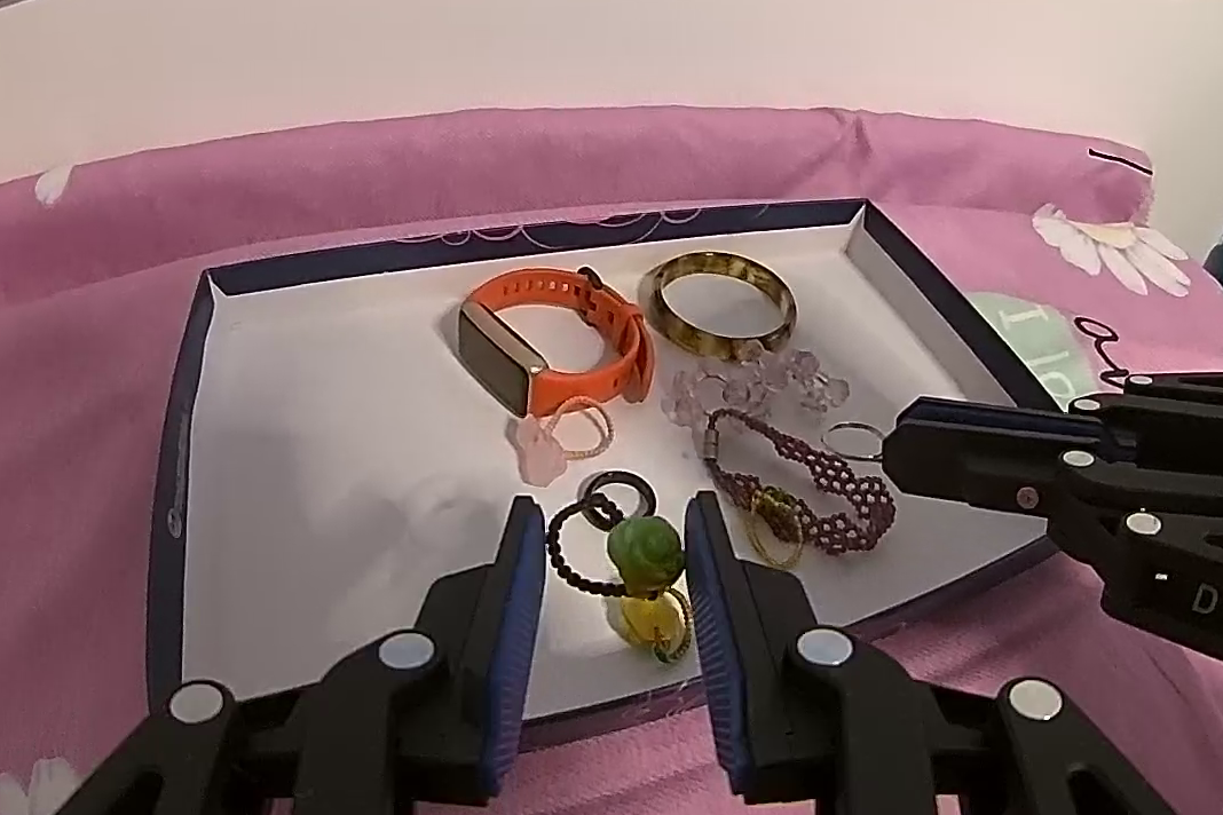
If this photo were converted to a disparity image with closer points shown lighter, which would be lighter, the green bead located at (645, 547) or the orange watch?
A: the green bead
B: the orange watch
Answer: A
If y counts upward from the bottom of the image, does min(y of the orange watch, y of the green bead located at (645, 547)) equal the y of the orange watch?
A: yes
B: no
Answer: B
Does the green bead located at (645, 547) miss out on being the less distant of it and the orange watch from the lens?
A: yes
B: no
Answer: B
